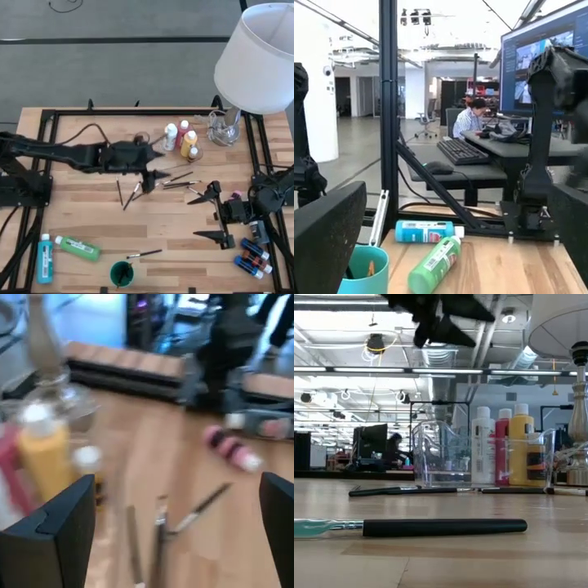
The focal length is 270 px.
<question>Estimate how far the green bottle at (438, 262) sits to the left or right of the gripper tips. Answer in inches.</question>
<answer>0.1 inches to the left</answer>
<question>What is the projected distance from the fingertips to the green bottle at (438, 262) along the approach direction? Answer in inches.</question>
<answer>11.4 inches</answer>
